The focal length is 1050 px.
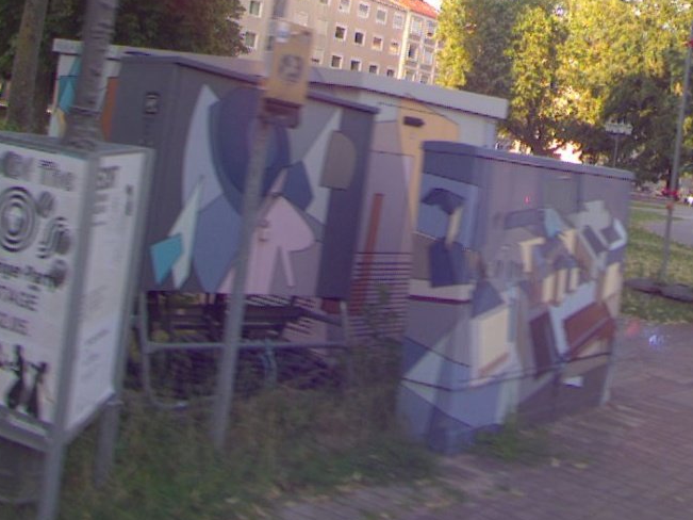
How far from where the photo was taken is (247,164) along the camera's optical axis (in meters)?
5.12

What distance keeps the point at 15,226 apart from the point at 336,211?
2.39m

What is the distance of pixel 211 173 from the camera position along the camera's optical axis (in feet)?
16.4

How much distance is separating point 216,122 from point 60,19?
21246 mm

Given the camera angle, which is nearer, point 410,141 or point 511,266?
point 511,266

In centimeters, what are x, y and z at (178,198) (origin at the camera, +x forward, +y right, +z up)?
(485, -74, 27)

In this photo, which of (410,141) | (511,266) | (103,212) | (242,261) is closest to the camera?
(103,212)

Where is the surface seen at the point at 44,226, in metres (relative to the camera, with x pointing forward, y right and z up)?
(3.36, -0.91, 0.11)

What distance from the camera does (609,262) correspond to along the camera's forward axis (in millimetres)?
6112

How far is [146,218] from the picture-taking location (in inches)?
154

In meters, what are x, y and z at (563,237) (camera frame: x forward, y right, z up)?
(5.58, 1.17, 0.12)

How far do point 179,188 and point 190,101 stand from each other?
375 millimetres

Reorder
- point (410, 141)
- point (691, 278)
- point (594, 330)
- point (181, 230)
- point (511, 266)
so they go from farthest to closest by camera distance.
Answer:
point (691, 278)
point (410, 141)
point (594, 330)
point (511, 266)
point (181, 230)

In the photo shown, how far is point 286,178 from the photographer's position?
5.32 metres

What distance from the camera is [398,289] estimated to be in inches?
264

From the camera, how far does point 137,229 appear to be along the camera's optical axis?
390 cm

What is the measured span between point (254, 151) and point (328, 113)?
1.79ft

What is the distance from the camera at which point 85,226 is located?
325cm

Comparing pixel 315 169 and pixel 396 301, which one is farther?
pixel 396 301

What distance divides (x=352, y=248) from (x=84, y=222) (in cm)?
260

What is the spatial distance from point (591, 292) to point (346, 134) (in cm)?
168

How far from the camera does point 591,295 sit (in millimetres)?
5966
